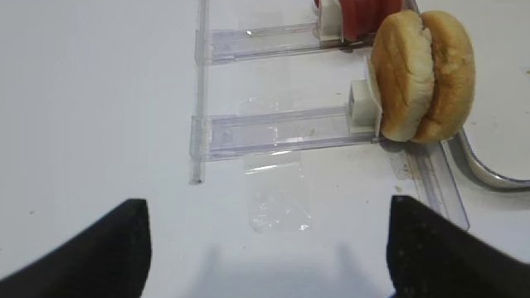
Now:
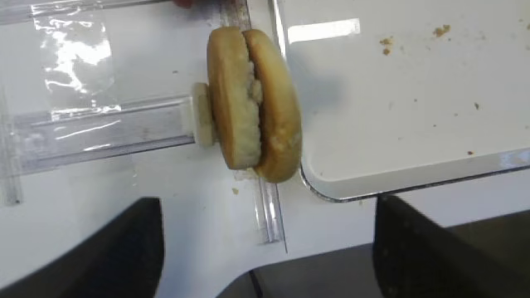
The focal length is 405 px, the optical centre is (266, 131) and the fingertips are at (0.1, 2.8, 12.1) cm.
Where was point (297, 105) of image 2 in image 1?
[466, 33]
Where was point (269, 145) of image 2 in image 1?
[442, 76]
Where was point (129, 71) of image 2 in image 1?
[301, 92]
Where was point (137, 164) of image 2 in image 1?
[303, 160]
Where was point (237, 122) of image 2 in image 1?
[412, 50]
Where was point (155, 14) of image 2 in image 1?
[324, 58]
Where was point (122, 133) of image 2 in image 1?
[293, 132]
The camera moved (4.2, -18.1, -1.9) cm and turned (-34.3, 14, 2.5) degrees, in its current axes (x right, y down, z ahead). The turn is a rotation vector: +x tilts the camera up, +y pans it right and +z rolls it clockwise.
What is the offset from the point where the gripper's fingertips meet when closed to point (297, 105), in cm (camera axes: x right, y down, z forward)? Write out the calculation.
Match in image 1: (466, 33)
Lens distortion: small
With the camera's turn undone = (466, 33) rotated by (34.3, -14, -2.5) degrees = (396, -295)
Disparity in y = -295 − 105 = -400 px
Pixels from centre = -295 − 131 = -426 px
Depth = (focal length × move down − pixels from centre × move ahead) ÷ disparity = (405 × (-18.1) − (-426) × (-1.9)) ÷ (-400) = (-7330.5 − 809.4) ÷ (-400) = -8139.9 ÷ (-400) = 20.3 cm
Right of the camera = (x − centre x) × depth ÷ focal length = (297 − 266) × 20.3 ÷ 405 = 1.6 cm
Down from the camera = (y − centre y) × depth ÷ focal length = (105 − 131) × 20.3 ÷ 405 = -1.3 cm
From the fingertips = (right, down, depth) − fingertips = (1.6, -1.3, 20.3) − (0.1, 2.8, 12.1) = (1.5, -4.1, 8.2) cm
Between the fingers? no
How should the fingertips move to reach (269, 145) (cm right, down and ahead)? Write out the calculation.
Match in image 1: (442, 76)
Lens distortion: small
With the camera's turn undone = (442, 76) rotated by (34.3, -14, -2.5) degrees = (358, -223)
Disparity in y = -223 − 145 = -368 px
Pixels from centre = -223 − 131 = -354 px
Depth = (focal length × move down − pixels from centre × move ahead) ÷ disparity = (405 × (-18.1) − (-354) × (-1.9)) ÷ (-368) = (-7330.5 − 672.6) ÷ (-368) = -8003.1 ÷ (-368) = 21.7 cm
Right of the camera = (x − centre x) × depth ÷ focal length = (269 − 266) × 21.7 ÷ 405 = 0.2 cm
Down from the camera = (y − centre y) × depth ÷ focal length = (145 − 131) × 21.7 ÷ 405 = 0.8 cm
From the fingertips = (right, down, depth) − fingertips = (0.2, 0.8, 21.7) − (0.1, 2.8, 12.1) = (0.1, -2.0, 9.6) cm
Between the fingers? no
